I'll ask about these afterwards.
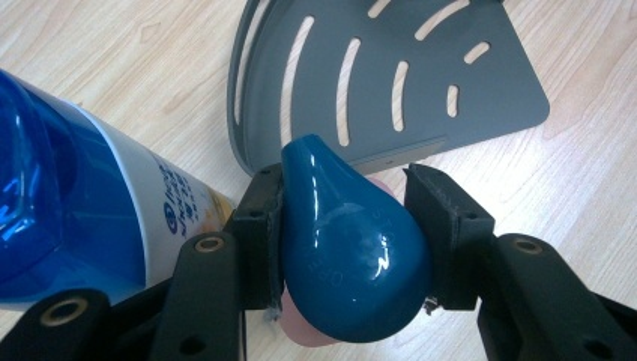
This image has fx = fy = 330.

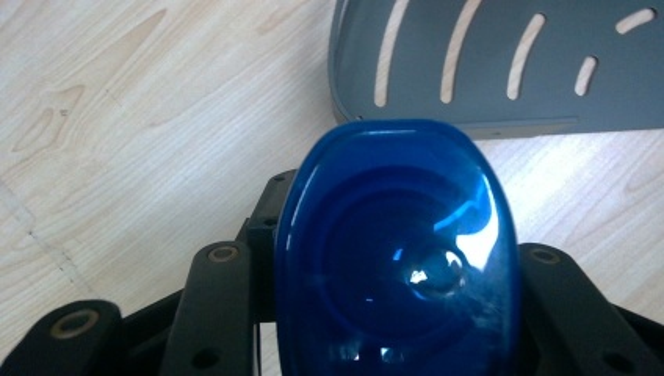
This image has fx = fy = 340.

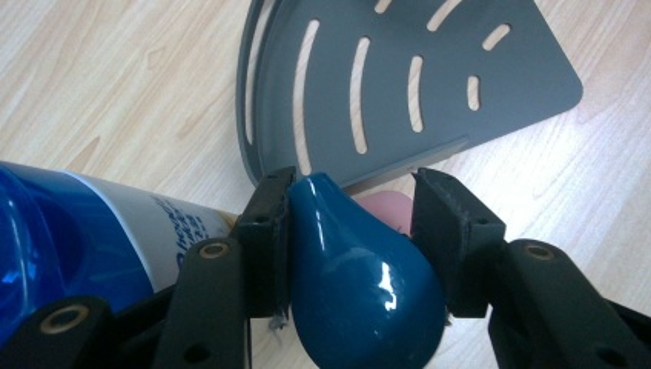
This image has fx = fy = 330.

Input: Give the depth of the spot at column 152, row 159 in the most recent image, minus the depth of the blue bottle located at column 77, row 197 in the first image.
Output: 17.2 cm
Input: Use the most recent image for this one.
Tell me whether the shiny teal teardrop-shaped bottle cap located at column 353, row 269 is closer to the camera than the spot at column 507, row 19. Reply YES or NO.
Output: YES
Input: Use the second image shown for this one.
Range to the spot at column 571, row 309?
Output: 5.9 cm
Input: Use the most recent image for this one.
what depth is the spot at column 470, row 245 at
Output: 7.5 cm
